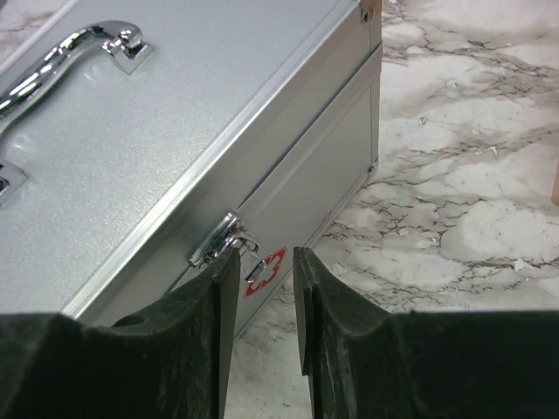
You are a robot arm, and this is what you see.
Is it the white marble table near x=454, y=218 or the point at x=148, y=291 that's farther from the camera?

white marble table near x=454, y=218

Estimate the distance between the camera and the point at x=202, y=89. Measure in centimeters. Digits only.

14.0

For this image, is the silver latch near x=214, y=243 less than 30 centimeters away from the camera? Write 1 for yes and 0 for no.

1

For the point at x=40, y=266 and the point at x=472, y=179, which is farther from the camera?

point at x=472, y=179

